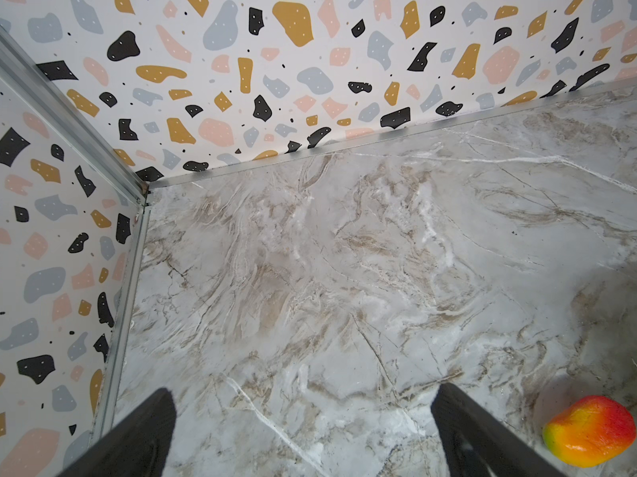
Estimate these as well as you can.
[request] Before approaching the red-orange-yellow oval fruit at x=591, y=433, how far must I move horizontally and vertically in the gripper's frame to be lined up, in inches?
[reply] 10.4 in to the right and 6.3 in down
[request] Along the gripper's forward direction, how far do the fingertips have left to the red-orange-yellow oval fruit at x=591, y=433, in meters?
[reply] 0.084 m
